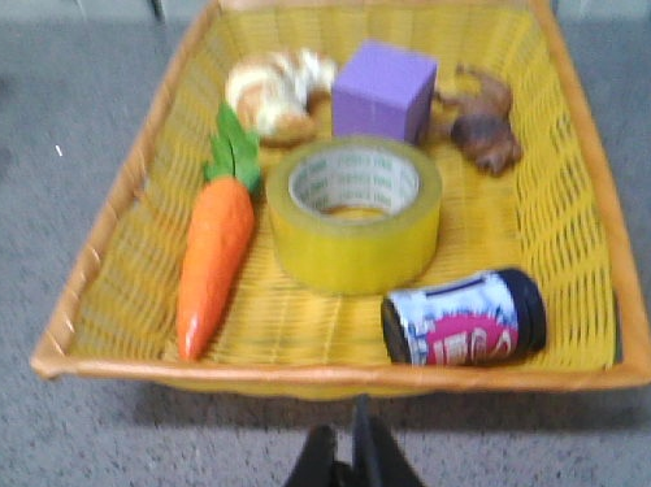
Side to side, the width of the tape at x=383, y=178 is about 100mm.
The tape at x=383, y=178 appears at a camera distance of 433mm.
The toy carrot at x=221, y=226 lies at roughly 403mm from the camera.
